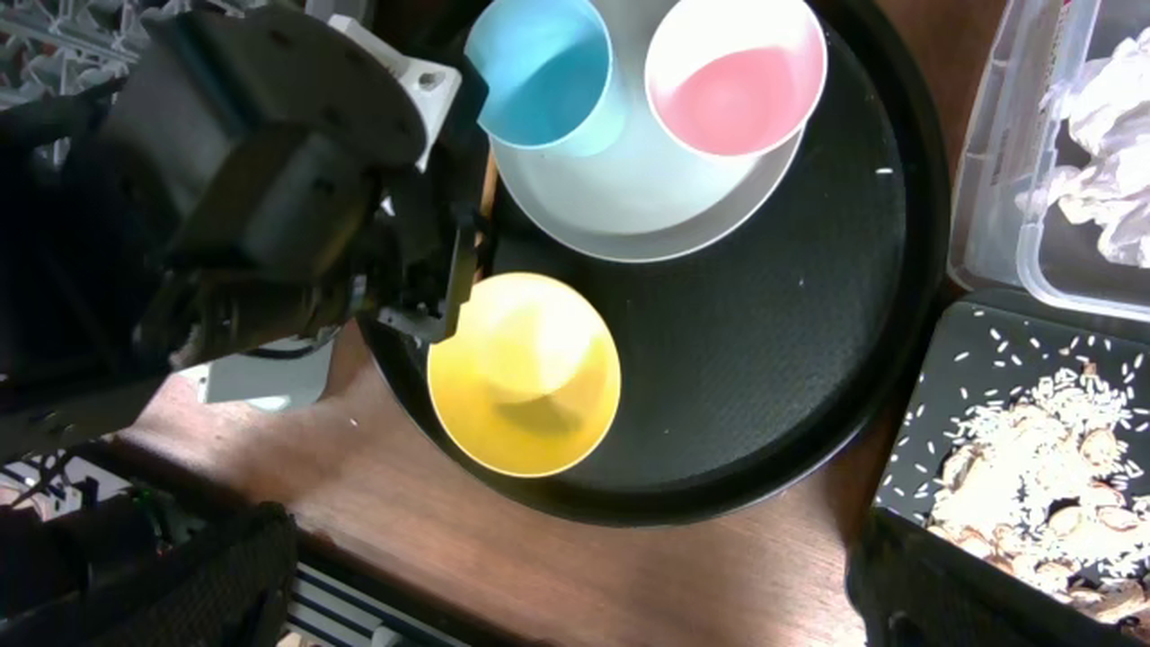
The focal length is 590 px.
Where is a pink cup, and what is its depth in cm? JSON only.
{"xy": [737, 54], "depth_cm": 32.0}
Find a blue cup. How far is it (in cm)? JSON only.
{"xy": [541, 54], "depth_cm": 32.5}
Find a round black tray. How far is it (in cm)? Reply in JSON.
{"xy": [768, 329], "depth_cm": 34.7}
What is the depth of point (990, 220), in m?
0.283
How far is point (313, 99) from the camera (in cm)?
14.6
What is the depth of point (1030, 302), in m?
0.307
